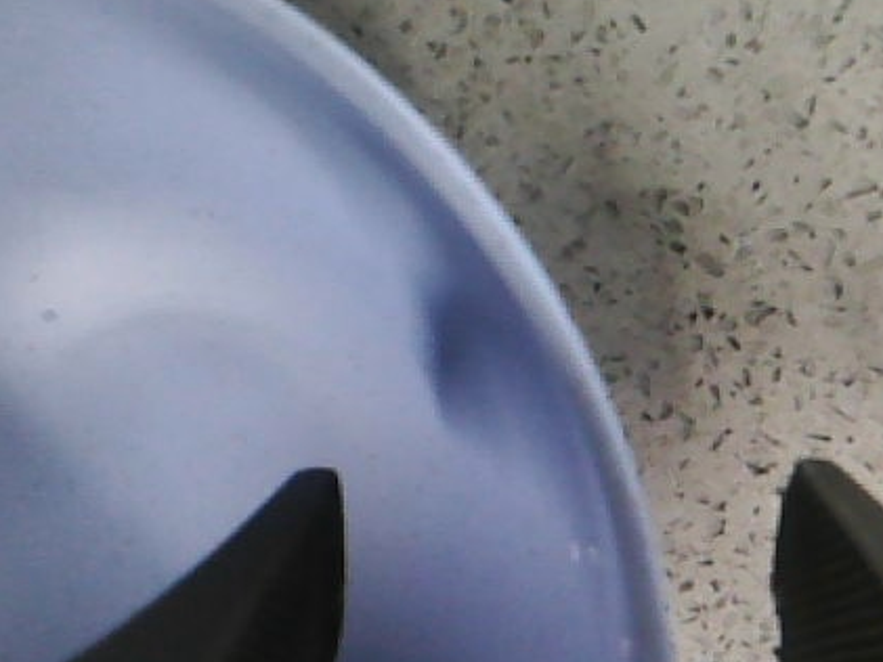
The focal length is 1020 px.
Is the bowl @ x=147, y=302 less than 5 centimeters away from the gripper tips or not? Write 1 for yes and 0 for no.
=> 0
